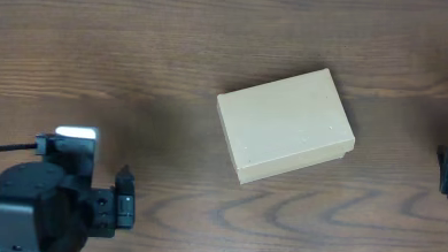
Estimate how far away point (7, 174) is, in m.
0.467
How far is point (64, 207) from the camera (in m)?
0.478
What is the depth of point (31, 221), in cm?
43.7
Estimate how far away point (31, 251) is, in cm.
45.2
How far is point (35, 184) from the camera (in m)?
0.456
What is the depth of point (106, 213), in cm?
58.8
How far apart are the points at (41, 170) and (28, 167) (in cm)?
1.5
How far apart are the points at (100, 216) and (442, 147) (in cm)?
46.3
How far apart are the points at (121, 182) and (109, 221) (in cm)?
4.5
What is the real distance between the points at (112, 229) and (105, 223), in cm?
1.1
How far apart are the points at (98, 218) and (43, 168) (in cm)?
12.8
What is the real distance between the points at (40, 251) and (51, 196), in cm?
4.8
